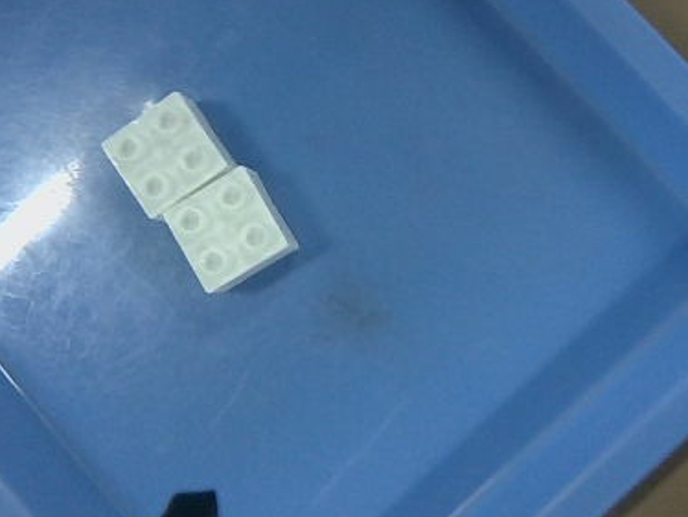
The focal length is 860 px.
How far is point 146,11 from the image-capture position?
0.319 meters

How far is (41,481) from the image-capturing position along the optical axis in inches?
11.97

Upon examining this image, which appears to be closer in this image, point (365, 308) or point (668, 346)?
point (668, 346)

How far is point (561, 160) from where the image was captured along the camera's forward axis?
29.7cm

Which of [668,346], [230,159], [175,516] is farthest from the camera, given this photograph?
[230,159]

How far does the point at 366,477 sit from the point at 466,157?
0.118m

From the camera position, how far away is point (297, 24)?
311mm

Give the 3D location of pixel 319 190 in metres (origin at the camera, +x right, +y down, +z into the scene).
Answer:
(-0.009, -0.025, 0.309)

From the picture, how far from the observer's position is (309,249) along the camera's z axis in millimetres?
309

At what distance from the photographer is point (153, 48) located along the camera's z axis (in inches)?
12.53

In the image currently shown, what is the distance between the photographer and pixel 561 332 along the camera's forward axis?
296mm

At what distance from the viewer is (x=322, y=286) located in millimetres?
308

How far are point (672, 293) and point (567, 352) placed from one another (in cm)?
4.2

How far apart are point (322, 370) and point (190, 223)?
0.069 m

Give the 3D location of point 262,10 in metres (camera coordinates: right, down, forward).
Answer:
(-0.030, -0.091, 0.313)

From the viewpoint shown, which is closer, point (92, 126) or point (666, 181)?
point (666, 181)

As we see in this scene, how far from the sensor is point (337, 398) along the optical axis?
0.307m

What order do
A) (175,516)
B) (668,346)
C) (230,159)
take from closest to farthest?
(175,516), (668,346), (230,159)

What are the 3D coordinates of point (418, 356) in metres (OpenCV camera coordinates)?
(0.026, 0.034, 0.303)

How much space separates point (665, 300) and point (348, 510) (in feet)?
0.432

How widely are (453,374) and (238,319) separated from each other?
0.259ft

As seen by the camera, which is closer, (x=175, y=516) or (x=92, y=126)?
(x=175, y=516)

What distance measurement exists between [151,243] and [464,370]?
0.121 m
